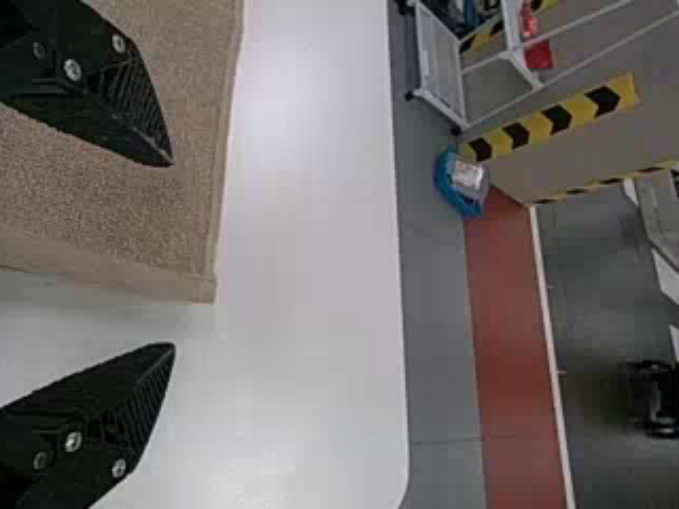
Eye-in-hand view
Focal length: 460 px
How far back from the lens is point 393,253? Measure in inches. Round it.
16 in
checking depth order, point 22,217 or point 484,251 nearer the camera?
Point 22,217
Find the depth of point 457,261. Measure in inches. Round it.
83 in
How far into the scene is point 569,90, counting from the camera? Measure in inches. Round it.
78 in
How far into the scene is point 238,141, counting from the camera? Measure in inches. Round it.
13 in
